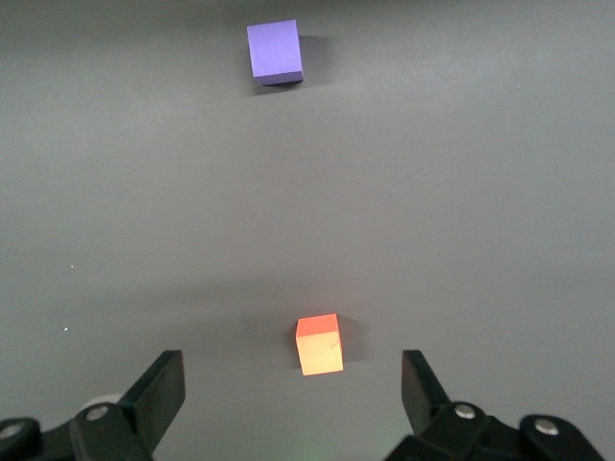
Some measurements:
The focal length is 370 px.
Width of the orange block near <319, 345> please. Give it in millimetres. 65 mm.
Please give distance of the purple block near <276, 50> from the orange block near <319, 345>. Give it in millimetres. 405 mm.
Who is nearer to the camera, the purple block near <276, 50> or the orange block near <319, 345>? The purple block.
